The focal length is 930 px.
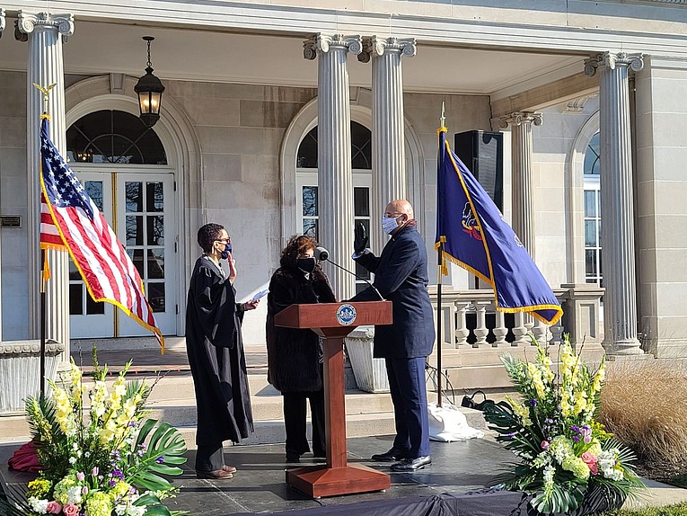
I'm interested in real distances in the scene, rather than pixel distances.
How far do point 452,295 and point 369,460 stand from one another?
4.11 meters

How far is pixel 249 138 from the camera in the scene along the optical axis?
47.3 feet

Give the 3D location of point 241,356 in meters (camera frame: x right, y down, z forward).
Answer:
(-0.79, 0.75, 7.11)

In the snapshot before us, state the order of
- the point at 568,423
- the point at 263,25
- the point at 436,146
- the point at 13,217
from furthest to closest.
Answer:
the point at 436,146, the point at 13,217, the point at 263,25, the point at 568,423

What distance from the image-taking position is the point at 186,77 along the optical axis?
14.1 m

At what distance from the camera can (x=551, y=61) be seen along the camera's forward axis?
13.7 meters

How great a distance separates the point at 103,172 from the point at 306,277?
7479mm

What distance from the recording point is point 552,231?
52.6 ft

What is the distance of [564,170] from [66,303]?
31.3ft

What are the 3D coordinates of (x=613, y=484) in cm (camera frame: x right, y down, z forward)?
(187, 156, 639)

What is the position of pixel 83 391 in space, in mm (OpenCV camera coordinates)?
(-1476, 756, 5254)

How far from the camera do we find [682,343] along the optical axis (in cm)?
1246

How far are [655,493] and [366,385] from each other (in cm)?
372

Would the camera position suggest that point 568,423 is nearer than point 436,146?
Yes

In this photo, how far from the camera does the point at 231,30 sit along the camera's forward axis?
10.8m

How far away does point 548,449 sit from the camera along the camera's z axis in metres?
6.33

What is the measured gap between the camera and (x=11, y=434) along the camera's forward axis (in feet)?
28.1

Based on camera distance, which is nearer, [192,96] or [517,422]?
[517,422]

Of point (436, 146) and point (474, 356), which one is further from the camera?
point (436, 146)

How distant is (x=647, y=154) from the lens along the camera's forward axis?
496 inches

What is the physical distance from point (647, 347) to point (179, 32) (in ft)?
24.4

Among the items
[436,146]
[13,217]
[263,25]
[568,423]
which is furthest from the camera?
[436,146]

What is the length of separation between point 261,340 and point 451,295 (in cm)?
402
